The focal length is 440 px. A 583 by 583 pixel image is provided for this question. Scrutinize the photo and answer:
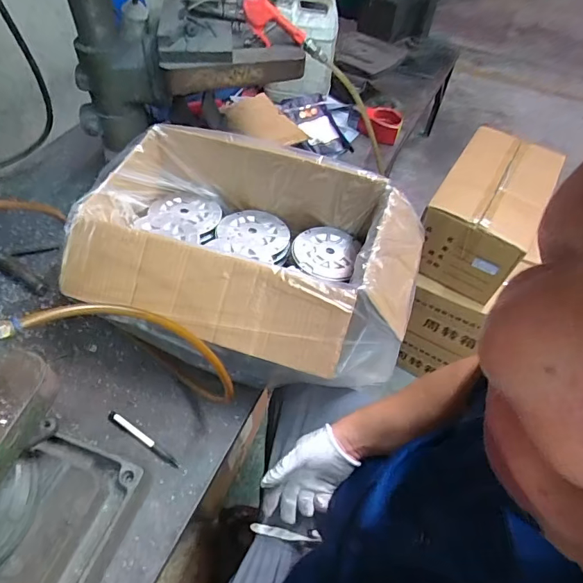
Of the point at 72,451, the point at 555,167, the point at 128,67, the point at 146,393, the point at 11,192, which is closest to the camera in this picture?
the point at 72,451

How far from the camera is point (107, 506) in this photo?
0.576 metres

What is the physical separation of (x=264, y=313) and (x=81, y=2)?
61.6 cm

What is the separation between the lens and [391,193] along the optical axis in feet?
2.361

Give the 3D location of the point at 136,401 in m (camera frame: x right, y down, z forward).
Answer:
(-0.249, 0.177, 0.706)

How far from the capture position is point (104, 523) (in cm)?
56.6

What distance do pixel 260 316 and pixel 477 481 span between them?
1.205 ft

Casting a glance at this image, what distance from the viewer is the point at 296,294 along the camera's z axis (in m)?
0.602

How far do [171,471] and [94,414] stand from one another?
0.157 metres

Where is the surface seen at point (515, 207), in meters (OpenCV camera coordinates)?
(0.515, -0.194, 1.010)

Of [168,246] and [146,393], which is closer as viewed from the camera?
[168,246]

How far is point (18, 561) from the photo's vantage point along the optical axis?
0.508m

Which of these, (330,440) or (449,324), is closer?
(330,440)

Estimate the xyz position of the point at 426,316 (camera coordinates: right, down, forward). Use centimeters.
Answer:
(38.1, 6.9, 123.8)

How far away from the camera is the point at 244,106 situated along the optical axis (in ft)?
3.471

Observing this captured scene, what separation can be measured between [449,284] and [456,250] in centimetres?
11.4

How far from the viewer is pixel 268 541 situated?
0.593 meters

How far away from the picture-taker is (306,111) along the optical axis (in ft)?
3.617

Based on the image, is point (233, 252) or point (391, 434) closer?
point (391, 434)

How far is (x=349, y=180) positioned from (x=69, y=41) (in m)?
0.969

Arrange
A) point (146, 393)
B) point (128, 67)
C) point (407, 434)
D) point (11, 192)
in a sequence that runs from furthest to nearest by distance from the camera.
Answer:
1. point (11, 192)
2. point (128, 67)
3. point (146, 393)
4. point (407, 434)

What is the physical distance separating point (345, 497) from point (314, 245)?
42.0cm

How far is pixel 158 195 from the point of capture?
2.777ft
